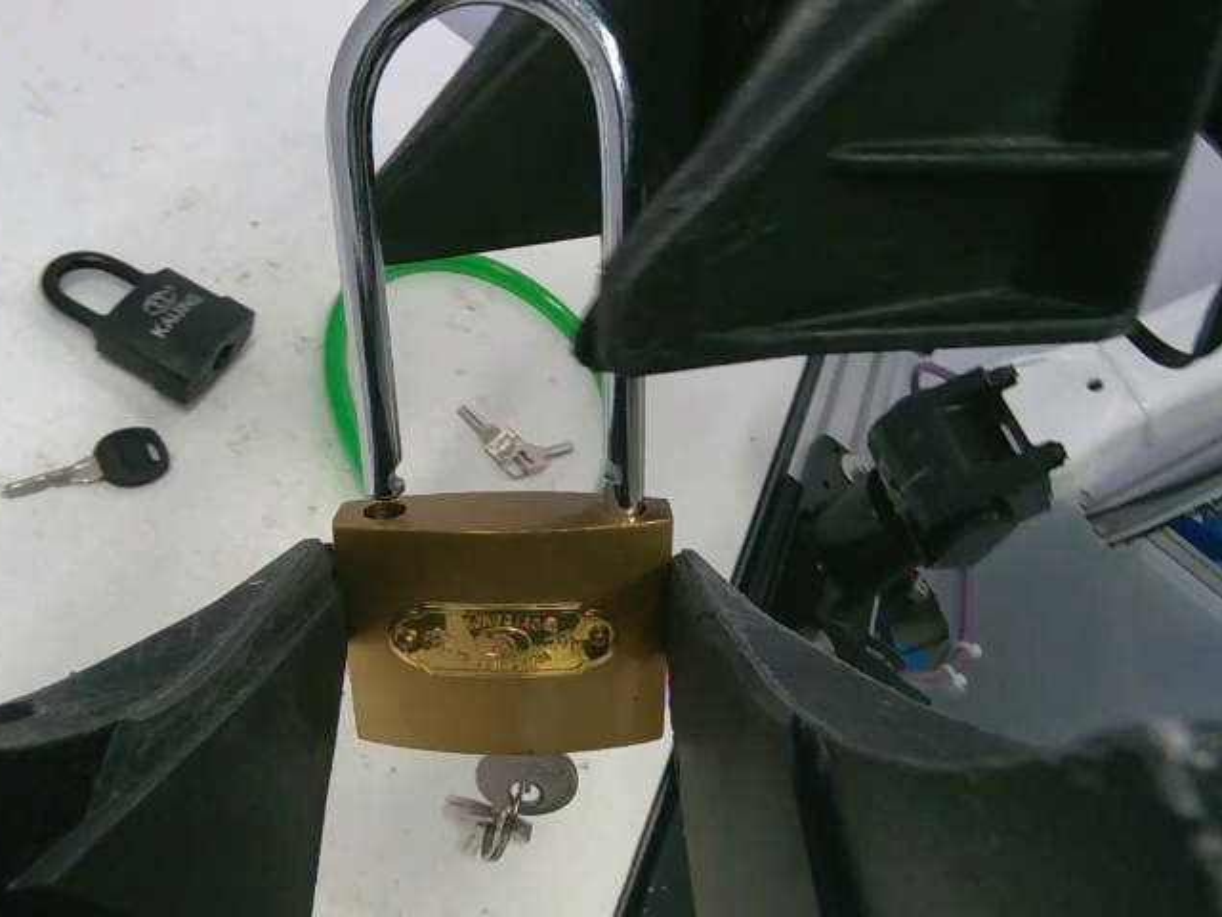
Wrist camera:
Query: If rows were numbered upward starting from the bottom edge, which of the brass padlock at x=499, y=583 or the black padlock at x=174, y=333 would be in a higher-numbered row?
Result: the black padlock
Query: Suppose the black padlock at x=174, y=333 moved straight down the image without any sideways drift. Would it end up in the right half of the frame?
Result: no
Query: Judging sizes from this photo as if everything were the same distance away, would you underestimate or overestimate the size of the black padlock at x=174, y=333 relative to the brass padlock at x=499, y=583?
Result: underestimate
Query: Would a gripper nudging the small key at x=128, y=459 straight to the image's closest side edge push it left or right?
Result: left
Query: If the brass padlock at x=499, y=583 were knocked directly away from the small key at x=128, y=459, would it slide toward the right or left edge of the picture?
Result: right
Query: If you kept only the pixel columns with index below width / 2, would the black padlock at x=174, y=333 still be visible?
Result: yes
